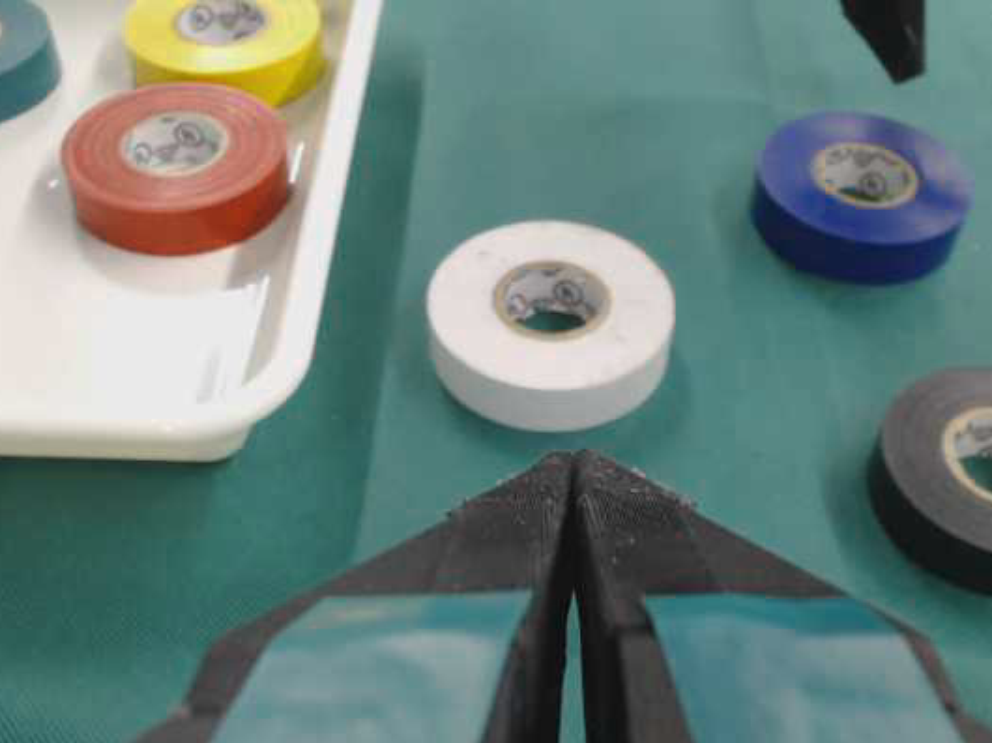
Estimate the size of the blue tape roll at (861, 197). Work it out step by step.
Actual size ≈ 6.3 cm
Opposite edges: (757, 178), (962, 219)
Size in the image = √((962 − 757)² + (219 − 178)²) = 209 px
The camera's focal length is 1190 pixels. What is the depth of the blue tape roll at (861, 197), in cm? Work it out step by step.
Depth = focal length × actual size ÷ size in the image = 1190 × 6.3 ÷ 209 = 35.9 cm
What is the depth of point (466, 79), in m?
0.426
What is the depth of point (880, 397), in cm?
33.4
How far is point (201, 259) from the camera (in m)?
0.358
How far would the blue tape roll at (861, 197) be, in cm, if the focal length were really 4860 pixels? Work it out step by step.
Depth = focal length × actual size ÷ size in the image = 4860 × 6.3 ÷ 209 = 146.5 cm
